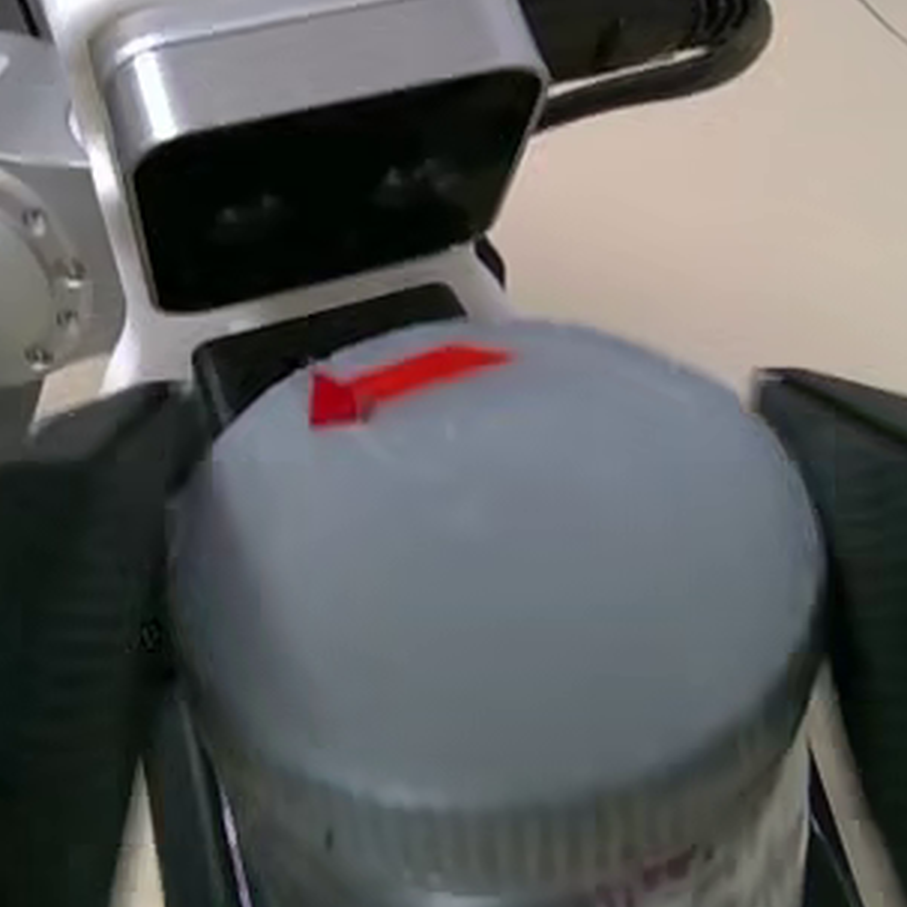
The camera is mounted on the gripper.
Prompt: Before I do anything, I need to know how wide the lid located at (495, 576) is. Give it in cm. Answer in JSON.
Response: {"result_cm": 4.4}

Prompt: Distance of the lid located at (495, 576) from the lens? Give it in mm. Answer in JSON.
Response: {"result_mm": 77}

